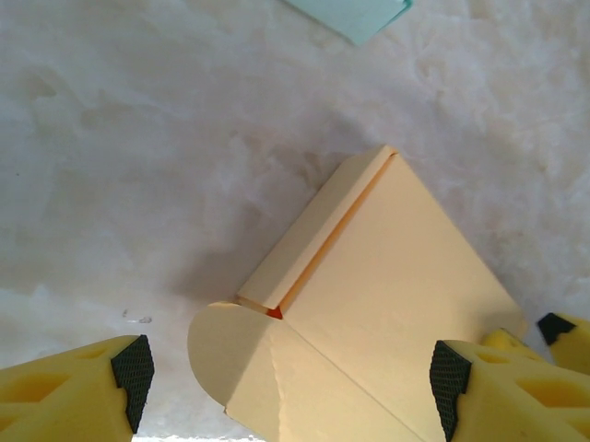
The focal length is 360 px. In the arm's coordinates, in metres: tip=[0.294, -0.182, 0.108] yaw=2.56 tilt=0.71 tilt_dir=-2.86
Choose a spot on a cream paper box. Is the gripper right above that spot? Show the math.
Cream paper box: at (318, 354)
Where the gripper would land: (215, 314)
Error right in the picture ≈ 0.039 m
Error up in the picture ≈ -0.017 m
Picture right, in the arm's axes = (cos(yaw), sin(yaw)) = (cos(2.56), sin(2.56)) = (-0.836, 0.549)
Picture up, in the arm's axes = (-sin(yaw), cos(yaw)) = (-0.549, -0.836)
Move = error right × picture right + error up × picture up = 0.039 × (-0.836, 0.549) + (-0.017) × (-0.549, -0.836) = (-0.023, 0.036) m
Target = tip + move = (0.294, -0.182) + (-0.023, 0.036) = (0.271, -0.146) m
Distance to move = √((-0.023)² + 0.036²) = 0.043 m
Lined up (within 0.02 m)? 0.043 ≥ 0.02, so no
